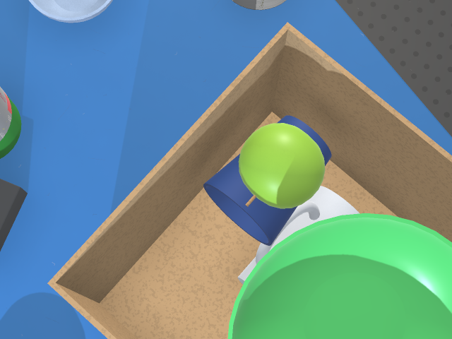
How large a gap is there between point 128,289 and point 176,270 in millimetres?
49

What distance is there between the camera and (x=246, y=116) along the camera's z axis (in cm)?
75.6

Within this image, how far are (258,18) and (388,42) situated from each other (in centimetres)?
105.8

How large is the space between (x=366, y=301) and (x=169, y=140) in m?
0.291

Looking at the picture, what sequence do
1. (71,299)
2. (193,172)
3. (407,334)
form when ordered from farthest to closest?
(193,172), (407,334), (71,299)

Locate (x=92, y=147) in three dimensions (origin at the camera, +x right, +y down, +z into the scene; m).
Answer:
(-0.132, -0.021, 0.848)

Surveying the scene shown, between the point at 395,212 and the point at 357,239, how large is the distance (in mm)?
209

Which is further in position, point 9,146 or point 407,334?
point 9,146

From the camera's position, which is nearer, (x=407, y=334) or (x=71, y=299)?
(x=71, y=299)

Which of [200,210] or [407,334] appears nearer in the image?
[407,334]

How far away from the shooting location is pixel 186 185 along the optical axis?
2.470 feet

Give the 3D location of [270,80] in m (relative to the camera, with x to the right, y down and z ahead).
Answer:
(0.037, -0.076, 0.727)

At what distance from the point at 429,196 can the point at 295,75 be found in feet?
0.495

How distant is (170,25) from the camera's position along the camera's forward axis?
876 mm

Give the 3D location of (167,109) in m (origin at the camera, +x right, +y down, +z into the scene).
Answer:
(-0.058, -0.060, 0.857)

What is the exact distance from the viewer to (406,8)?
74.63 inches

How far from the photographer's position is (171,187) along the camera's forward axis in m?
0.702

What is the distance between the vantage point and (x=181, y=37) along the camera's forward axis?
2.866ft

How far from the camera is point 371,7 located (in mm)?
1896

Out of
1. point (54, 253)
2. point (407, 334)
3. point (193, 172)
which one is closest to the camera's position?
point (407, 334)

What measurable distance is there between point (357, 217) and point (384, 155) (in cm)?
14.3

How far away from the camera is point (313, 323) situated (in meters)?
0.649

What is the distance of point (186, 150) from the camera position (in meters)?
0.648
